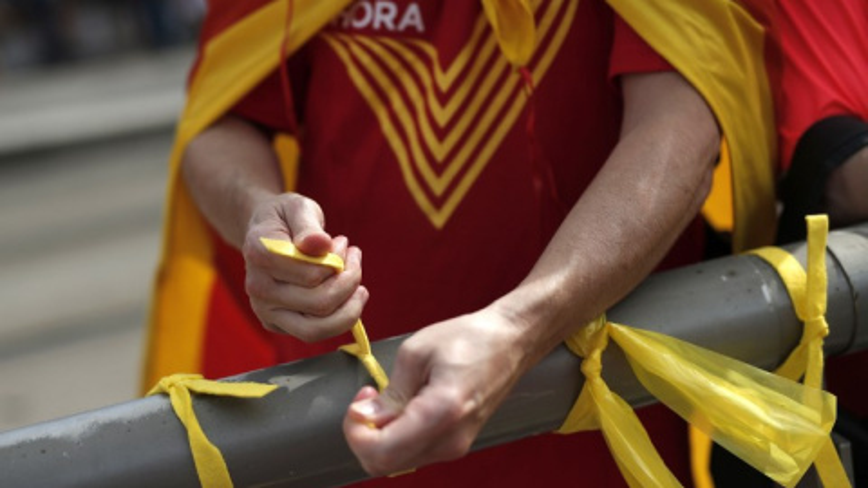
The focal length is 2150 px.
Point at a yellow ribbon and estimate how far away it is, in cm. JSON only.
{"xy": [357, 328], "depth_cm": 144.3}
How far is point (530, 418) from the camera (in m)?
1.438
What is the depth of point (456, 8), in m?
1.697
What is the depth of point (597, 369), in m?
1.447
